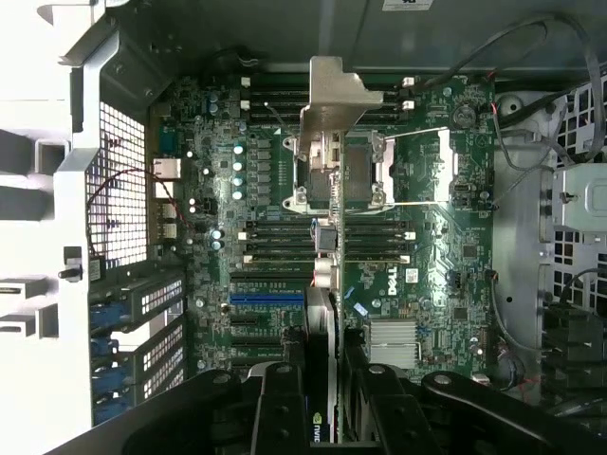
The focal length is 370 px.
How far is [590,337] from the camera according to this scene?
10.84 inches

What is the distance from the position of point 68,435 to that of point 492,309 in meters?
0.338

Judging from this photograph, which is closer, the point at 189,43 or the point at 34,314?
the point at 189,43

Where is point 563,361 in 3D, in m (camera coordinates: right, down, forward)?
(0.199, 0.099, 0.282)

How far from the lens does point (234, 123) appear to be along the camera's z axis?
0.342 metres

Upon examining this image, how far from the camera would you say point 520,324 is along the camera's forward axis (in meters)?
0.358

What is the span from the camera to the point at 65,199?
198mm

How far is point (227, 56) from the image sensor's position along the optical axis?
31.0cm

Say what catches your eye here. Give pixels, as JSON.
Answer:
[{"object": "gpu", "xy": [325, 256]}]

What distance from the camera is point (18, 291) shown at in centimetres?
34.0

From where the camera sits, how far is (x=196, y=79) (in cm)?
34.2

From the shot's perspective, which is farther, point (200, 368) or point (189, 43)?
point (200, 368)

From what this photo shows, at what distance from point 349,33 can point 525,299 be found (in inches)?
11.43

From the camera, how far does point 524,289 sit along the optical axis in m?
0.357

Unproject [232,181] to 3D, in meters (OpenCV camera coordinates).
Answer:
(-0.064, -0.046, 0.343)

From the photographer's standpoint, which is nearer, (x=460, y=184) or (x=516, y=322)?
(x=460, y=184)

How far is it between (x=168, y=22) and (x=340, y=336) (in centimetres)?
23.8

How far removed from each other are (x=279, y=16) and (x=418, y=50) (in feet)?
0.390
